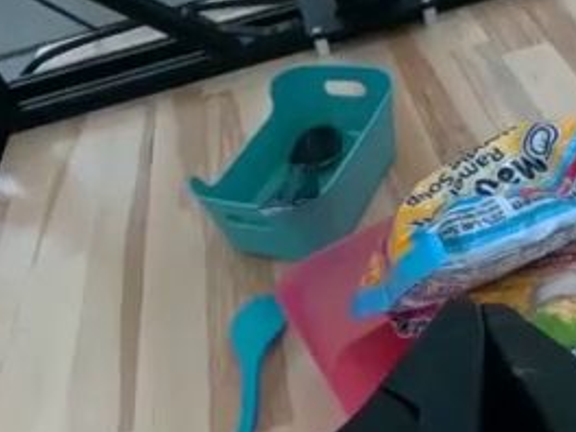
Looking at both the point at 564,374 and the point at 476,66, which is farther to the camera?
the point at 476,66

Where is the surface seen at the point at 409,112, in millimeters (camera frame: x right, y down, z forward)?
(99, -84, 571)

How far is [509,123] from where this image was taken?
1.716 ft

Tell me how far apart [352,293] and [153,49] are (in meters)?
0.44

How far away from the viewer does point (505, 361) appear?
0.261 ft

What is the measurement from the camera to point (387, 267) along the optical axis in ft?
1.11

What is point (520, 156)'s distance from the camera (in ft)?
1.08

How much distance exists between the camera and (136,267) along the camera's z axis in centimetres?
52.5

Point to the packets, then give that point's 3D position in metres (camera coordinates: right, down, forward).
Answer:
(513, 208), at (0.098, -0.003, 0.296)

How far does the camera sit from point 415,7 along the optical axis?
664 millimetres

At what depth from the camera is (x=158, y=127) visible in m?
0.66

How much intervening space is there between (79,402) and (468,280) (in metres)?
0.26

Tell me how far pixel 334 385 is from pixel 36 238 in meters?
0.30

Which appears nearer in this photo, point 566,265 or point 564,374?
point 564,374

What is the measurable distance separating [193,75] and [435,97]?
0.816 feet

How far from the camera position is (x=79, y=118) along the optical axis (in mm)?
716

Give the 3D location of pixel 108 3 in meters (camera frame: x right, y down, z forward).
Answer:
(-0.152, -0.184, 0.651)

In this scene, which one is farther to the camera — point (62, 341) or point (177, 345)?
point (62, 341)
